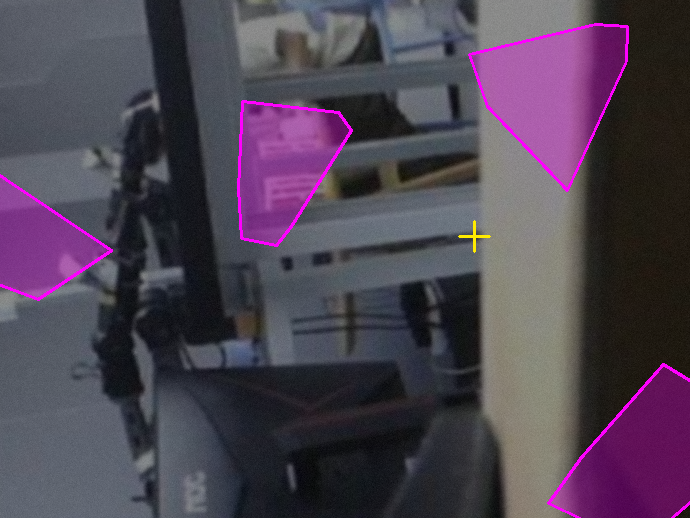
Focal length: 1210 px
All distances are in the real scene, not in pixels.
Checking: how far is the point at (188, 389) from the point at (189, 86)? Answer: 0.80 m
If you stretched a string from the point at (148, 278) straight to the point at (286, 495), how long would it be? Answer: 0.46 m
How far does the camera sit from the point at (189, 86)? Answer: 1.79 m
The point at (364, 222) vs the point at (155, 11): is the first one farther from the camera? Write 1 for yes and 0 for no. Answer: 1
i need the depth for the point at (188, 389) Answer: 2.41 m
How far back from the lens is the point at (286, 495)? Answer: 2.23 m
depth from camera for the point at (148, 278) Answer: 2.29 m
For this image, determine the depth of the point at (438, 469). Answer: 0.10 m
